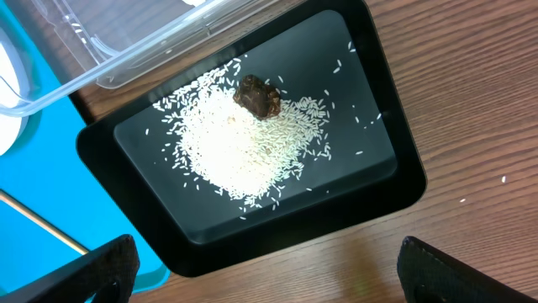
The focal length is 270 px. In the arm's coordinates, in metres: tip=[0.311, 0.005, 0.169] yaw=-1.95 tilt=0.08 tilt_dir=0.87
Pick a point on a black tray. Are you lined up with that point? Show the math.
Black tray: at (200, 240)
Going straight down, the gripper lands at: (281, 114)
Error right in the image ~ -0.093 m
Error up in the image ~ -0.158 m
Image right, in the arm's axes = (cos(yaw), sin(yaw)) = (cos(-1.95), sin(-1.95)) = (-0.370, -0.929)
Image up, in the arm's axes = (-sin(yaw), cos(yaw)) = (0.929, -0.370)
Move = error right * image right + error up * image up = -0.093 * (-0.370, -0.929) + (-0.158) * (0.929, -0.370) = (-0.112, 0.145) m
Target = tip + move = (0.311, 0.005) + (-0.112, 0.145) = (0.199, 0.150) m
Distance to move = sqrt((-0.112)**2 + 0.145**2) = 0.183 m
Lined up (within 0.02 m)? 0.183 >= 0.02, so no
